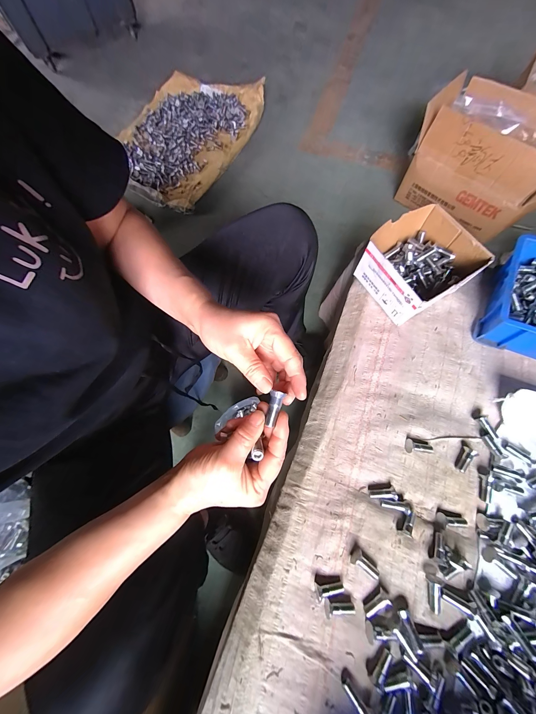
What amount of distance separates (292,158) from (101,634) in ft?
4.499

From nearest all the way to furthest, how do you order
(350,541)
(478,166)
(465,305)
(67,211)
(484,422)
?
(67,211) < (350,541) < (484,422) < (465,305) < (478,166)

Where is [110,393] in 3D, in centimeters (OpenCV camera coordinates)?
(-18.1, 4.2, 29.9)

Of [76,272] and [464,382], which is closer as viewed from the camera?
[76,272]

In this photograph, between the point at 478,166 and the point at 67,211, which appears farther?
the point at 478,166

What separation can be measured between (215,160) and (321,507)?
1260mm

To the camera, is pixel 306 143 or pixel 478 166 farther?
pixel 306 143

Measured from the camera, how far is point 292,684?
29.7cm

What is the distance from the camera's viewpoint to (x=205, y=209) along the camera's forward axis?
37.38 inches

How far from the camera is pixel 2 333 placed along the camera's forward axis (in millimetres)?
182

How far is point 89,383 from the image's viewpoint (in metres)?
0.239

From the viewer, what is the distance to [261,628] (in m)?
0.315

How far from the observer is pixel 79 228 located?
21.0cm

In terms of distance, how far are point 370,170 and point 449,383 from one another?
40.06 inches

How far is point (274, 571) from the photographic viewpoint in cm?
33.6

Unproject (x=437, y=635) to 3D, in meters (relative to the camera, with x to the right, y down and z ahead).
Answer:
(0.204, 0.334, 0.304)

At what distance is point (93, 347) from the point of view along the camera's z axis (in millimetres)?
233

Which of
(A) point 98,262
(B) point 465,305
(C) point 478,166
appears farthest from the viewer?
(C) point 478,166

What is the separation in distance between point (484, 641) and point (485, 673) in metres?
0.027

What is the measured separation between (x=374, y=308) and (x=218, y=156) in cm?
103.1

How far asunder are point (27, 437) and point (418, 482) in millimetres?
447

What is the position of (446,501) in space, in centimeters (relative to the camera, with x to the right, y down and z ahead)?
(24.9, 20.2, 35.3)

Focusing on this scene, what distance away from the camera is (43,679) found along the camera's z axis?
0.214 meters
